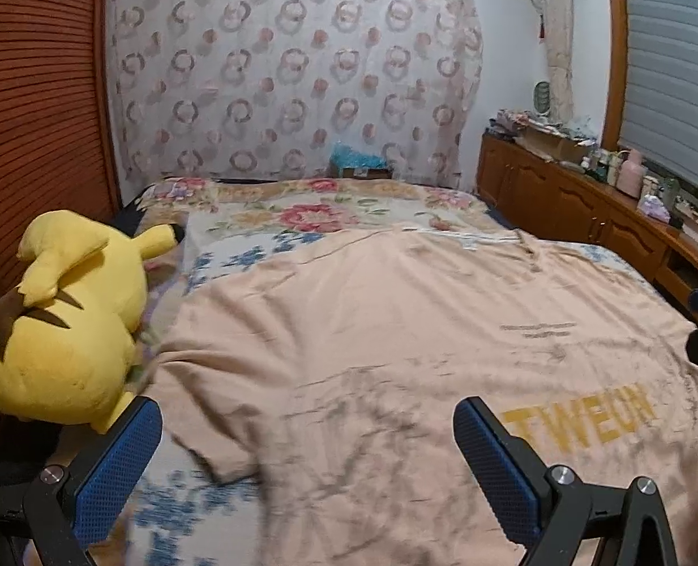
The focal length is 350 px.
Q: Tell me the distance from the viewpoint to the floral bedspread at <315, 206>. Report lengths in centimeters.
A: The floral bedspread at <315, 206> sits about 121.7 cm away.
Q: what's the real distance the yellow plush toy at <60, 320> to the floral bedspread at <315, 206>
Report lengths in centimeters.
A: roughly 97.0 cm
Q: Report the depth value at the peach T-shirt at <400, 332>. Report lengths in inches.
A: The depth is 10.8 in.
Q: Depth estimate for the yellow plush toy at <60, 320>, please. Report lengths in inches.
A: Somewhere near 13.1 in.
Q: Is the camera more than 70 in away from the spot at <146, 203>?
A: no
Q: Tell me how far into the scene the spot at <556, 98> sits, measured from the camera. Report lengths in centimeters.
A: It's about 170.8 cm away.
